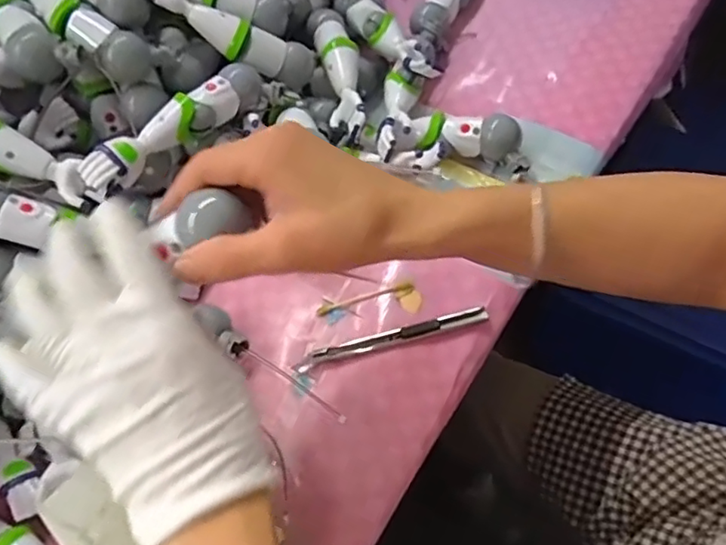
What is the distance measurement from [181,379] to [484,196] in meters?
0.173

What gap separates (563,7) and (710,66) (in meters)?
0.646

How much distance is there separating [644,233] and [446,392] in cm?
16.3

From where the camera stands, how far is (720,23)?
0.957m

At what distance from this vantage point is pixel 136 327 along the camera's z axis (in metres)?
0.259

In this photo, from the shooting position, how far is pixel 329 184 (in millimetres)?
277

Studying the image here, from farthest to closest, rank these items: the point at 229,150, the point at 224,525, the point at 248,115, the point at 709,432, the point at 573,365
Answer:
the point at 573,365, the point at 709,432, the point at 248,115, the point at 229,150, the point at 224,525

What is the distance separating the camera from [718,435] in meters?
0.533

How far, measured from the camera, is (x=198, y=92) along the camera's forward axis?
432mm

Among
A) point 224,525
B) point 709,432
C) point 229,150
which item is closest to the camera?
point 224,525

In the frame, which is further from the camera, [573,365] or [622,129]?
[573,365]

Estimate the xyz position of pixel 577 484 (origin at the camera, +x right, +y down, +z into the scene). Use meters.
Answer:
(0.204, 0.202, 0.565)

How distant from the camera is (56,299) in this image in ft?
0.901

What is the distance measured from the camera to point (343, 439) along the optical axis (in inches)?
15.28

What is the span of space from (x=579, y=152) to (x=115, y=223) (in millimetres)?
365

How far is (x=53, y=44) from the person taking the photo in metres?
0.422

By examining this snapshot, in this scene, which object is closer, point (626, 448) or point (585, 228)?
point (585, 228)

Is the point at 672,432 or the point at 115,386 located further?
the point at 672,432

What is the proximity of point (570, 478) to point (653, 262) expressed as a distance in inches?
12.46

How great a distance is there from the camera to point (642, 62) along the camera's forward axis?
52.1 centimetres

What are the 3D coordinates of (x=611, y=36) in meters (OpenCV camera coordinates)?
(0.225, -0.213, 0.538)

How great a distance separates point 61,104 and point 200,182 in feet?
0.741

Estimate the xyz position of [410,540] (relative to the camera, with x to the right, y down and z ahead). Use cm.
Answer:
(7.7, 43.6, 97.1)
